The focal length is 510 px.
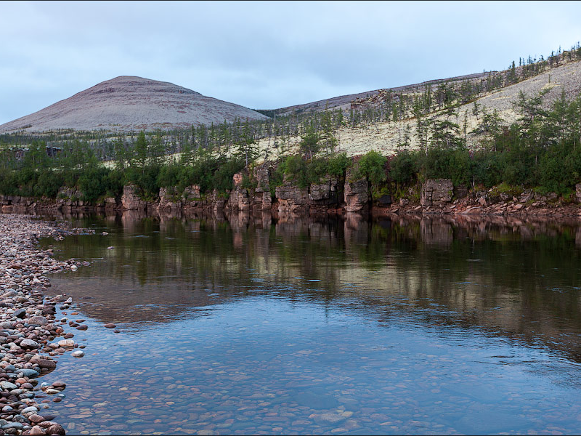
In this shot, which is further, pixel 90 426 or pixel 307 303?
pixel 307 303

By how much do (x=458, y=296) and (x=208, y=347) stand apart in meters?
10.8

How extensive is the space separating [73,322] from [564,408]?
1372 cm

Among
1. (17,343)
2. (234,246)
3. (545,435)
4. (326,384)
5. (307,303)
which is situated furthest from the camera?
(234,246)

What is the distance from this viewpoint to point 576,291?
20769 mm

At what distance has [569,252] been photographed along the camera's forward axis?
3339cm

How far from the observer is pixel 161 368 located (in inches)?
480

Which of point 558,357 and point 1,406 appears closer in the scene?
point 1,406

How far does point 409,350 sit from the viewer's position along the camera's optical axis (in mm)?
13318

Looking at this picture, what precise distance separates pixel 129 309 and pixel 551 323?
1408 cm

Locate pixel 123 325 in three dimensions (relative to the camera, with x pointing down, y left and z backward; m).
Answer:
(3.41, 5.27, -16.06)

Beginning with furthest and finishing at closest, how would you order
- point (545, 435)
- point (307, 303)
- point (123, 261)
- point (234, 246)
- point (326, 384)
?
point (234, 246), point (123, 261), point (307, 303), point (326, 384), point (545, 435)

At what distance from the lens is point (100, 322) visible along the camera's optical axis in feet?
54.1

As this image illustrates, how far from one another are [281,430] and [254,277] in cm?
1631

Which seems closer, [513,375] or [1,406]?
[1,406]

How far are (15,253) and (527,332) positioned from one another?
30436 millimetres

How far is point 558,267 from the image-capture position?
27234 millimetres

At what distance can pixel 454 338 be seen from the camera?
14.3 meters

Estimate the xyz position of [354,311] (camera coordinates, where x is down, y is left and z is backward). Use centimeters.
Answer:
(327, -222, -1781)

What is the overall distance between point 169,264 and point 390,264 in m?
12.9

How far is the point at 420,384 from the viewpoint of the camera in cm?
1099

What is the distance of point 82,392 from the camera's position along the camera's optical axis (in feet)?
35.2

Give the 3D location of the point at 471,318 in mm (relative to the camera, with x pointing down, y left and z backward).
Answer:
(3272, -5890, -16557)
